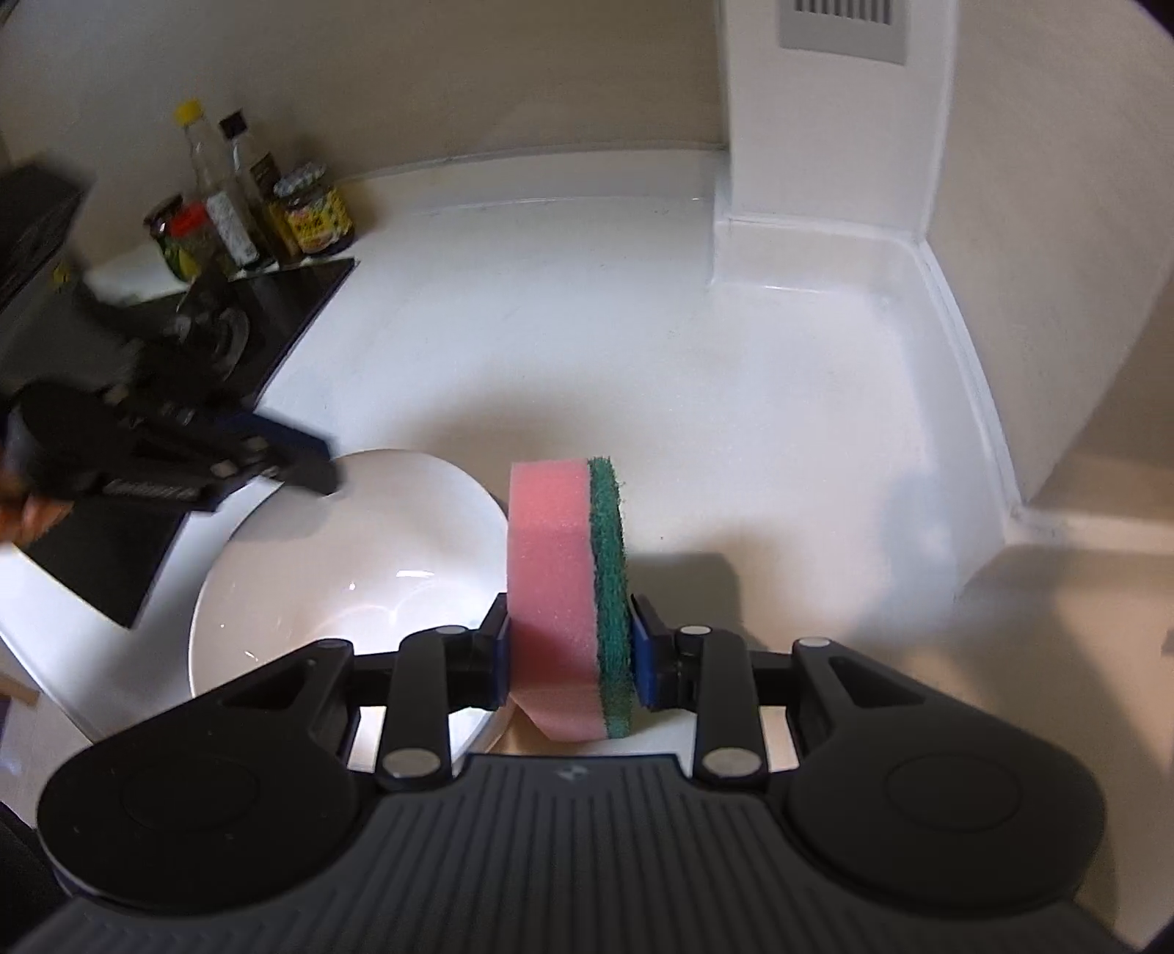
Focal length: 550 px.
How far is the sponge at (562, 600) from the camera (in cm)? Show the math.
Actual size ~ 2.8 cm
Edges: (507, 603), (625, 597)
Size in the image = sqrt((625 - 507)**2 + (603 - 597)**2) = 118 px
Depth = focal length * actual size / size in the image = 550 * 2.8 / 118 = 13.1 cm
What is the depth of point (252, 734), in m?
0.06
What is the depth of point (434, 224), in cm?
50.9
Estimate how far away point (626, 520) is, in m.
0.28
